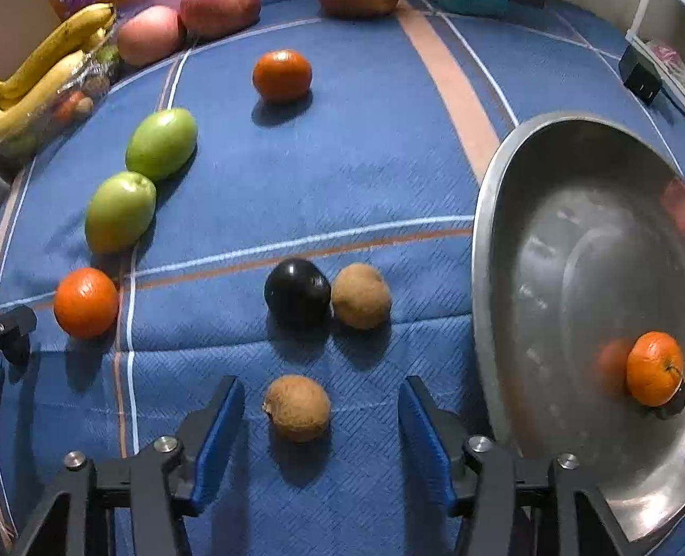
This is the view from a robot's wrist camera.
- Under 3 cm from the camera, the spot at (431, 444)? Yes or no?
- No
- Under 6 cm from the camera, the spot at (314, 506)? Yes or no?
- No
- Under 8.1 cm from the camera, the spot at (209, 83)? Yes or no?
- No
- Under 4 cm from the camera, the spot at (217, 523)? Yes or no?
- No
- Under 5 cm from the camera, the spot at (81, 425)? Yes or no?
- No
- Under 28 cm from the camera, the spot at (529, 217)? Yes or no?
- Yes
